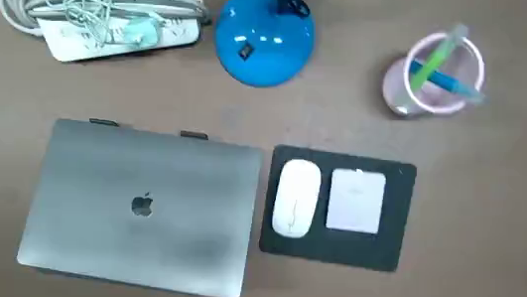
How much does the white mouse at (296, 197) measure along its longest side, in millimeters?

I'd say 114 millimeters.

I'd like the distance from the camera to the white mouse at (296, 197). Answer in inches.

Estimated at 21.4 inches.

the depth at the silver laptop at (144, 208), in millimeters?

527 millimeters.

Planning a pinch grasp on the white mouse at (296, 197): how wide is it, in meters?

Approximately 0.057 meters.

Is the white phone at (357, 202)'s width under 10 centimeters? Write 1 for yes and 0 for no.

1

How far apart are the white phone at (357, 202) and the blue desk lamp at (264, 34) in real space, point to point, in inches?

approx 10.7 inches

